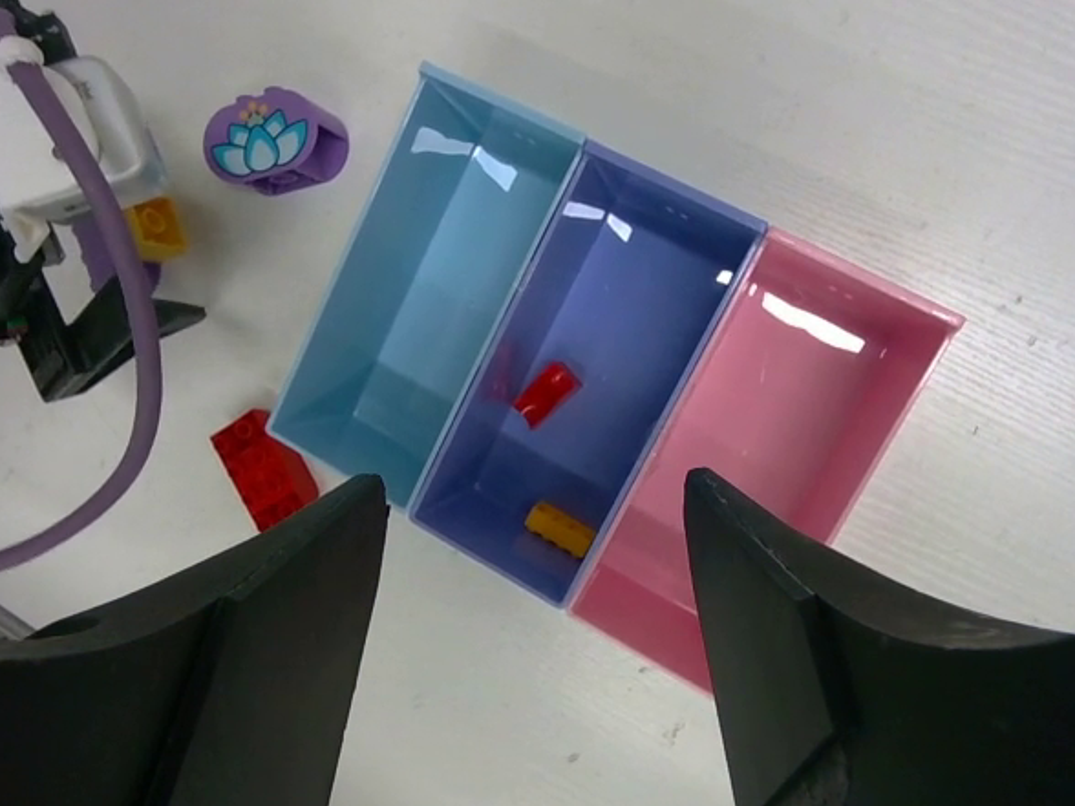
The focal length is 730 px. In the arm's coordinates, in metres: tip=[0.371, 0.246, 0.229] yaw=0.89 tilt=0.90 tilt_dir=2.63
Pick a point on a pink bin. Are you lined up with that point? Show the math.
Pink bin: at (821, 355)
Going straight down, the gripper lands at: (639, 433)
Error right in the image: about 0.083 m
Error up in the image: about 0.035 m
Image right, in the arm's axes = (cos(yaw), sin(yaw)) = (cos(0.89), sin(0.89)) = (0.629, 0.777)
Image up, in the arm's axes = (-sin(yaw), cos(yaw)) = (-0.777, 0.629)
Move = error right * image right + error up * image up = 0.083 * (0.629, 0.777) + 0.035 * (-0.777, 0.629) = (0.025, 0.087) m
Goal = tip + move = (0.371, 0.246) + (0.025, 0.087) = (0.396, 0.333) m
Distance to move = sqrt(0.025^2 + 0.087^2) = 0.091 m
Lined up (within 0.02 m)? 0.091 >= 0.02, so no
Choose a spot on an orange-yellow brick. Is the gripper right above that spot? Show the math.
Orange-yellow brick: at (549, 523)
Going straight down, the gripper lands at: (639, 433)
Error right in the image: about -0.041 m
Error up in the image: about -0.041 m
Image right, in the arm's axes = (cos(yaw), sin(yaw)) = (cos(0.89), sin(0.89)) = (0.629, 0.777)
Image up, in the arm's axes = (-sin(yaw), cos(yaw)) = (-0.777, 0.629)
Move = error right * image right + error up * image up = -0.041 * (0.629, 0.777) + (-0.041) * (-0.777, 0.629) = (0.006, -0.058) m
Goal = tip + move = (0.371, 0.246) + (0.006, -0.058) = (0.377, 0.188) m
Distance to move = sqrt(0.006^2 + (-0.058)^2) = 0.058 m
Lined up (within 0.02 m)? 0.058 >= 0.02, so no
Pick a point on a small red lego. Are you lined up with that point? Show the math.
Small red lego: at (553, 386)
Going straight down, the gripper lands at: (639, 433)
Error right in the image: about -0.037 m
Error up in the image: about 0.022 m
Image right, in the arm's axes = (cos(yaw), sin(yaw)) = (cos(0.89), sin(0.89)) = (0.629, 0.777)
Image up, in the arm's axes = (-sin(yaw), cos(yaw)) = (-0.777, 0.629)
Move = error right * image right + error up * image up = -0.037 * (0.629, 0.777) + 0.022 * (-0.777, 0.629) = (-0.040, -0.015) m
Goal = tip + move = (0.371, 0.246) + (-0.040, -0.015) = (0.331, 0.231) m
Distance to move = sqrt((-0.040)^2 + (-0.015)^2) = 0.043 m
Lined up (within 0.02 m)? 0.043 >= 0.02, so no
